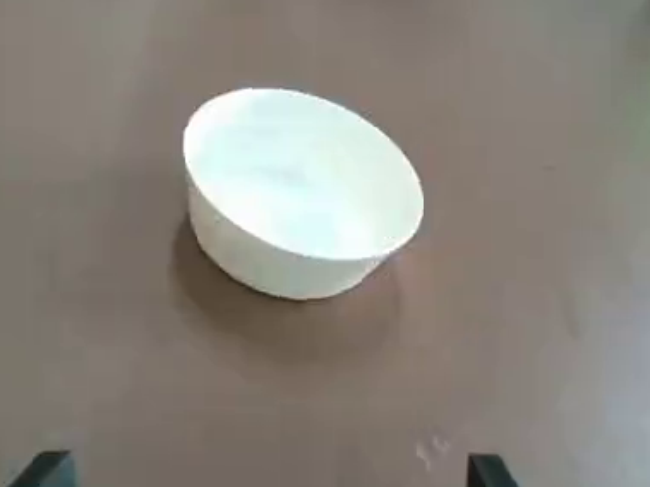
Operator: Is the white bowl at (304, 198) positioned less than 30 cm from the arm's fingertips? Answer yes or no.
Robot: Yes
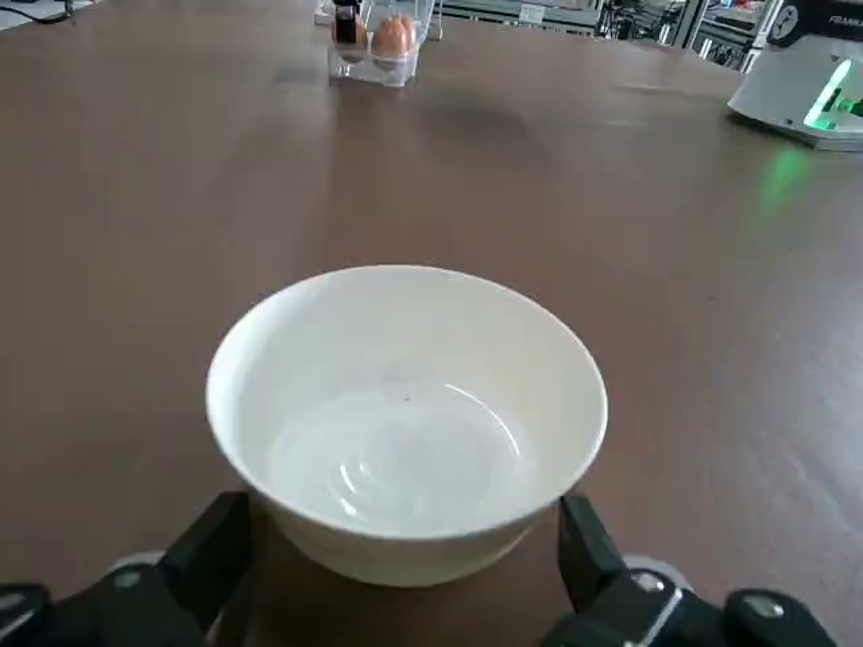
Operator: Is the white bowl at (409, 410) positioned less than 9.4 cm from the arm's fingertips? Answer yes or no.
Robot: Yes
